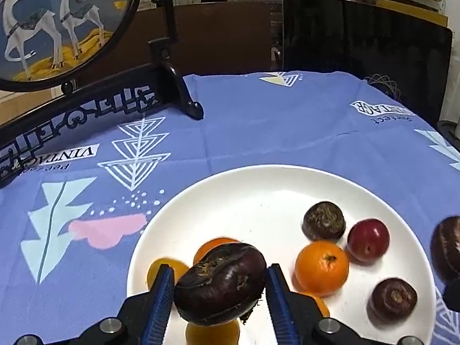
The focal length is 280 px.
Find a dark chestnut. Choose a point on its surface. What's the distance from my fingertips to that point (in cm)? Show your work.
Where the fingertips would meet: pixel (218, 276), depth ≈ 13.1 cm
Dark chestnut: pixel (218, 291), depth ≈ 10.4 cm
Forward = object depth − fingertip depth = 10.4 − 13.1 = -2.7 cm
Right of the fingertips ≈ 0.0 cm
Down from the fingertips ≈ -0.1 cm
Total distance = √(forward² + right² + down²) = √((-2.7)² + 0.0² + (-0.1)²) = 2.7 cm
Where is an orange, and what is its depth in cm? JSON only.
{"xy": [321, 266], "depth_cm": 19.9}
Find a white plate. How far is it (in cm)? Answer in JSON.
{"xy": [257, 205], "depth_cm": 29.1}
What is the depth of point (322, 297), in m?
0.215
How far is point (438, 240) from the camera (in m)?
0.100
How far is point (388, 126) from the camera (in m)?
0.415
